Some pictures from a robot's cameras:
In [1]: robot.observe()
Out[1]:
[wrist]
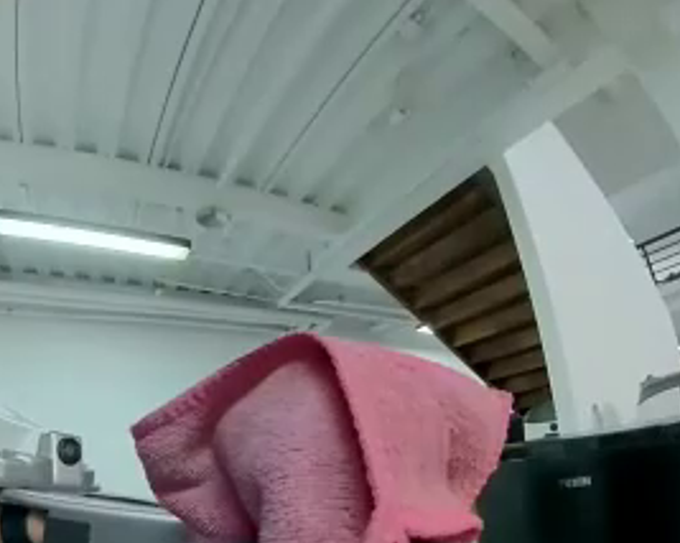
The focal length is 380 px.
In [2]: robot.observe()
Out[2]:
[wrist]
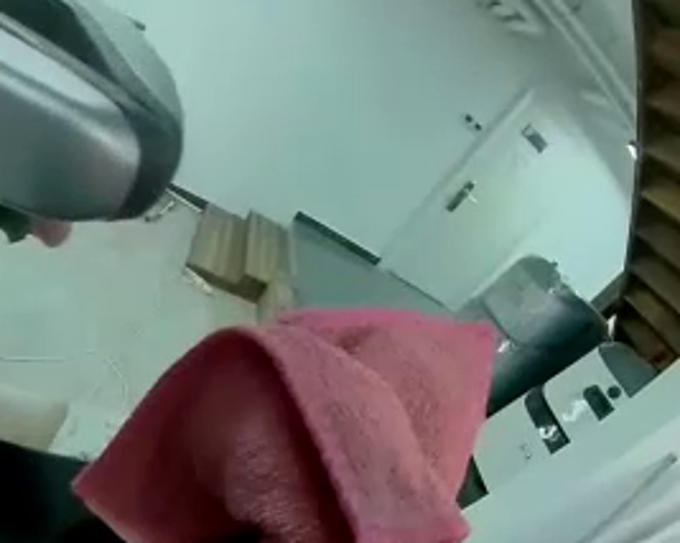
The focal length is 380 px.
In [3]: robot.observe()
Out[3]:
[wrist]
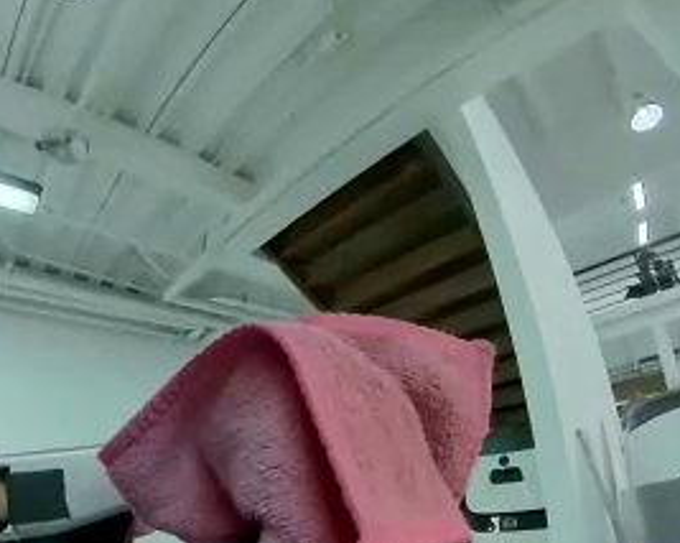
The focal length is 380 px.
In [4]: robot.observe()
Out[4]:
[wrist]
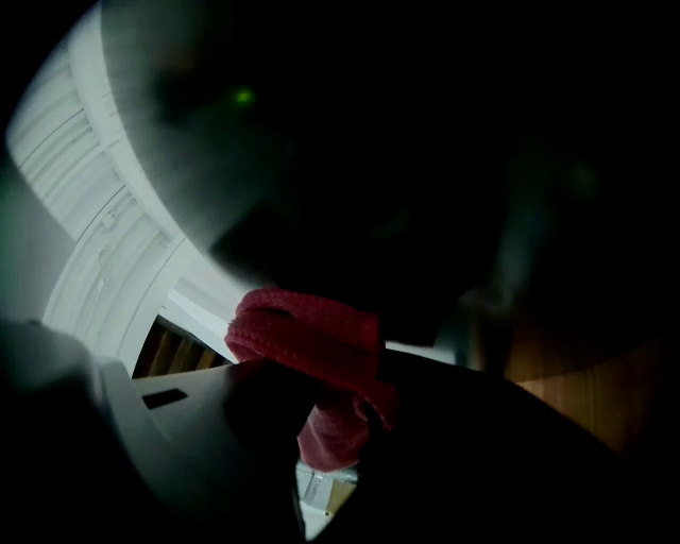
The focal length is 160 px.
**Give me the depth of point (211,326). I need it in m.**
From where the picture was taken, point (211,326) is about 0.95 m away.

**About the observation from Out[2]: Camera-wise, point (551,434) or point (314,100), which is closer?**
Point (551,434) and point (314,100) differ in depth, and the closer of them is point (551,434).

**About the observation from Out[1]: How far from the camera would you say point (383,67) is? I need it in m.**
The scene depth at point (383,67) is 1.85 m.

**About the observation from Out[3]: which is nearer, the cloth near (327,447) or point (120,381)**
Of the two, the cloth near (327,447) and point (120,381), the one nearest the camera is the cloth near (327,447).

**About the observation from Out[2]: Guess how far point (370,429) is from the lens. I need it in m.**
The distance between the camera and point (370,429) comes out to 0.09 m.

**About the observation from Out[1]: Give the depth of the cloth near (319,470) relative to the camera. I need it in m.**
From the lens, the cloth near (319,470) is about 0.09 m away.

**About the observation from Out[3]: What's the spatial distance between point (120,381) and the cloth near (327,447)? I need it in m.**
Point (120,381) and the cloth near (327,447) are 3.24 m apart.

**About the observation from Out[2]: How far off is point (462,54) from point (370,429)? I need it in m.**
A straight line from point (370,429) to point (462,54) would be 3.42 m long.

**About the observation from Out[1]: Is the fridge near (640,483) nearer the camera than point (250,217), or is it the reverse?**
The nearer to the camera, of the fridge near (640,483) and point (250,217), is the fridge near (640,483).

